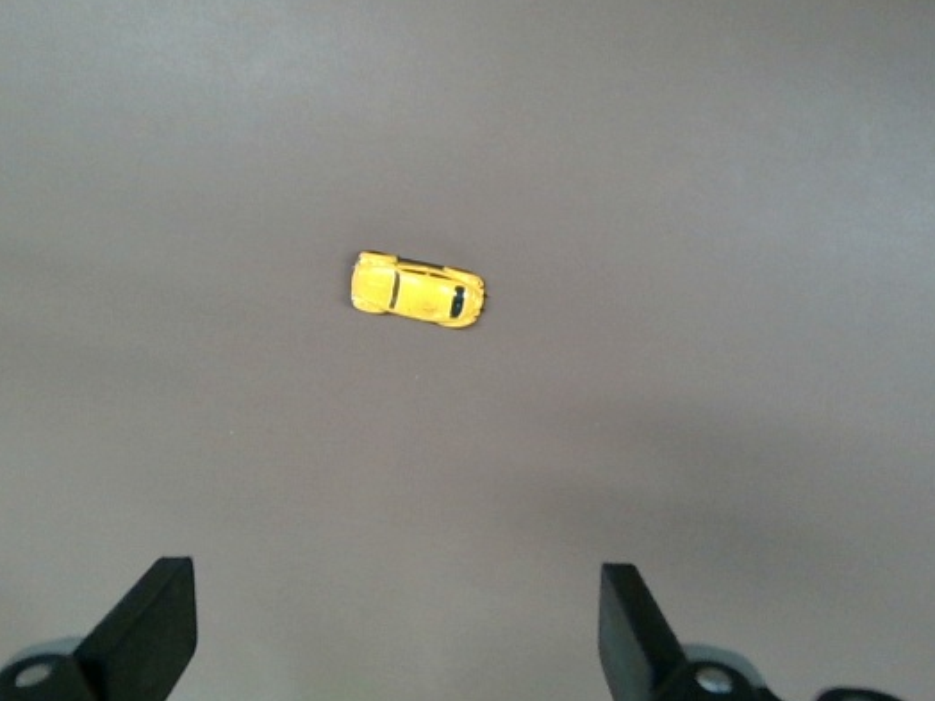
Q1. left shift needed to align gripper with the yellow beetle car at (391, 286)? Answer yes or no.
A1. yes

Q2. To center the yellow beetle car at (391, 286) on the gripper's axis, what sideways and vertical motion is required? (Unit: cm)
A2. 3.0 to the left, 4.6 up

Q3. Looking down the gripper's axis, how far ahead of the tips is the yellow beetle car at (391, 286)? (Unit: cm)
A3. 38.8

